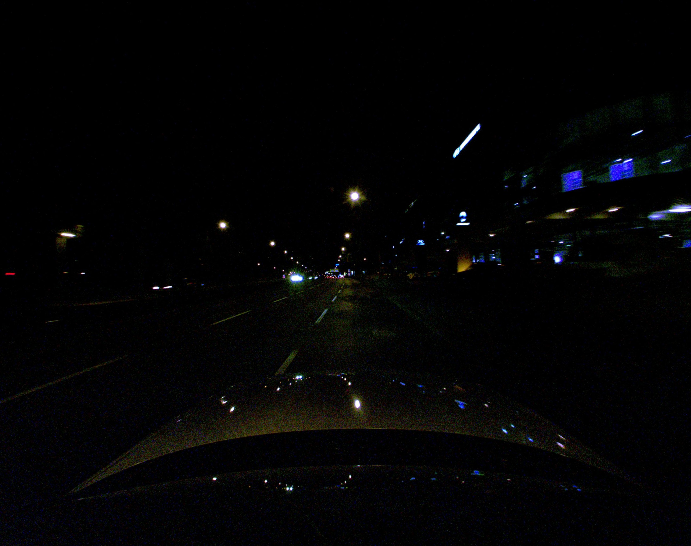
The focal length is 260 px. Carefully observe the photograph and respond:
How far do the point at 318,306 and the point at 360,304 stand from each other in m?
1.91

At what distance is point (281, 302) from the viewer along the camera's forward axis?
45.2ft

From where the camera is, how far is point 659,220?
2592cm

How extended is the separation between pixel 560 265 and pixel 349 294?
1167cm

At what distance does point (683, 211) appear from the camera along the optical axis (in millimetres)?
22415

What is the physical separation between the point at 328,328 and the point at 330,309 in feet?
13.1

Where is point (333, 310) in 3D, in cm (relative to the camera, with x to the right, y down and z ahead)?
(-69, 158, 1054)

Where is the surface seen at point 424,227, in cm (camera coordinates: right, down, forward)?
(628, -366, 2191)

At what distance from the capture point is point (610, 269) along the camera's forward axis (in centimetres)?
1007

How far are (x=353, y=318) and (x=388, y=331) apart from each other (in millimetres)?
2127

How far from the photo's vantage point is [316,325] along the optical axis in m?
7.62

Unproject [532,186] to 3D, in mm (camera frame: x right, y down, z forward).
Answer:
(3525, -1615, 4998)

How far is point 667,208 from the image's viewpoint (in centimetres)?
2145

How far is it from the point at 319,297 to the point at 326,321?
7.87 meters

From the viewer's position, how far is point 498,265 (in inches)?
828

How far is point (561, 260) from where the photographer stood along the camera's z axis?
38.5ft

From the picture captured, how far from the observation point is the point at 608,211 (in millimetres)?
21498
